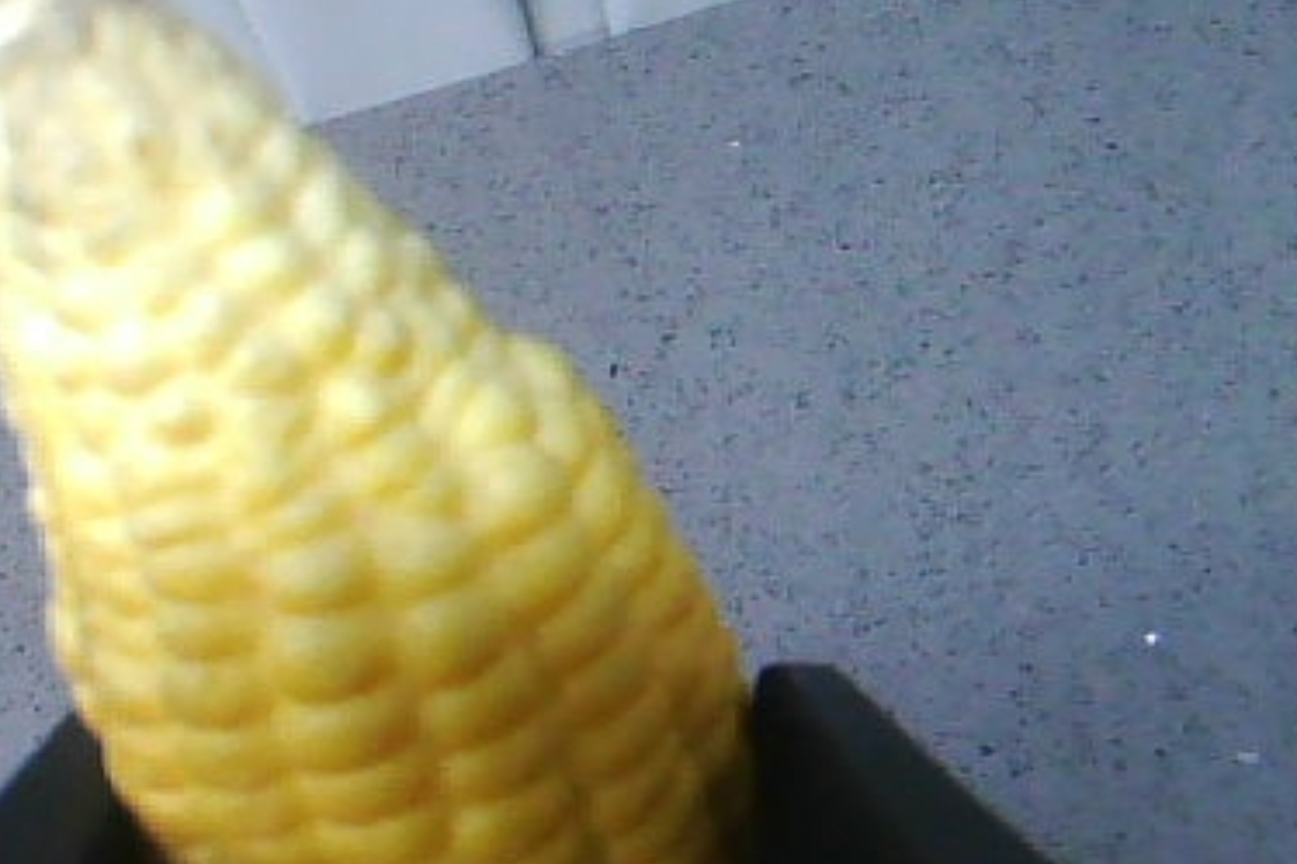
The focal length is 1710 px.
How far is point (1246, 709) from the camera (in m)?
0.432
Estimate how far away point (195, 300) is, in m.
0.088
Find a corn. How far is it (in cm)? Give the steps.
Position in the image: (393, 643)
Edge pixels: (104, 750), (663, 514)
Apparent span = √((663 − 104)² + (750 − 514)²) = 607 px
True span ≈ 3.6 cm
Distance = focal length × true span / apparent span = 1710 × 3.6 / 607 = 10.1 cm
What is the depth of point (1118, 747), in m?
0.436
